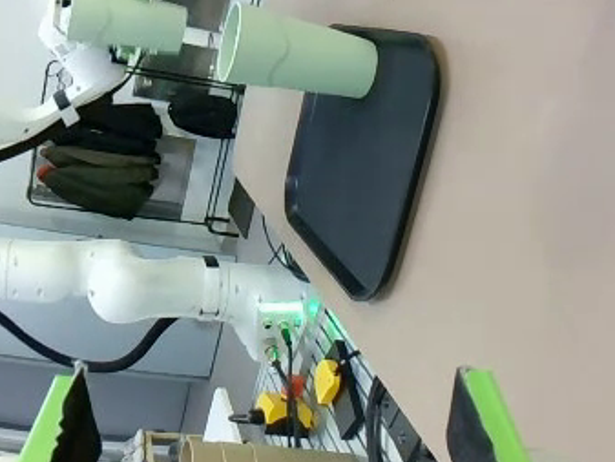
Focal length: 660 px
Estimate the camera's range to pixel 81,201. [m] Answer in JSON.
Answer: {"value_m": 4.274}
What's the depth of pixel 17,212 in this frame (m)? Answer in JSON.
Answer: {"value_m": 4.283}
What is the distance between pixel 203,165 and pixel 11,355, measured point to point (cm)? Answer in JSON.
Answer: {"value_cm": 199.7}
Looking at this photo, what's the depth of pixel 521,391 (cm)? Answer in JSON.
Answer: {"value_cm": 41.9}
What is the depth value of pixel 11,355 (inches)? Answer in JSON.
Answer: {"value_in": 172.7}
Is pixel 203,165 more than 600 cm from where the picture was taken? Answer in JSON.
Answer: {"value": false}
